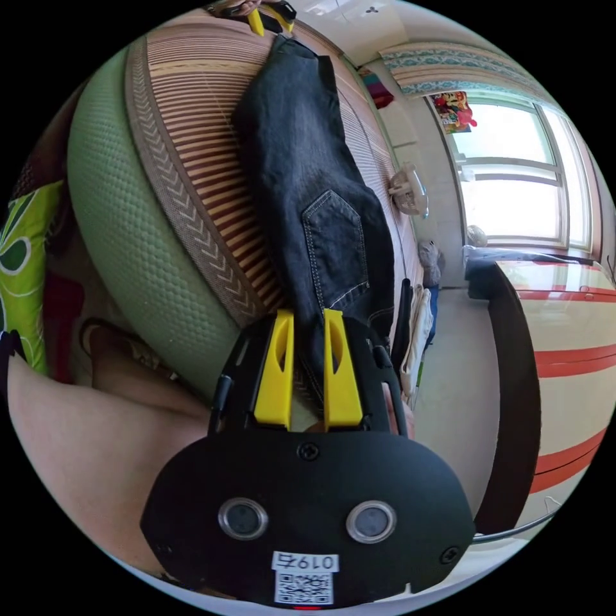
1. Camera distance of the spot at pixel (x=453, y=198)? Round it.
1.5 m.
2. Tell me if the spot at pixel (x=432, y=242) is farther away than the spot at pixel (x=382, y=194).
Yes.
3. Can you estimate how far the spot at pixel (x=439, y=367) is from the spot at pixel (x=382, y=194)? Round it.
1.7 m.
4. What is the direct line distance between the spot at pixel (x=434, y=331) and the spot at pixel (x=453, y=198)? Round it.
1.6 m.
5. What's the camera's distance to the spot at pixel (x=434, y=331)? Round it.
1.6 m.
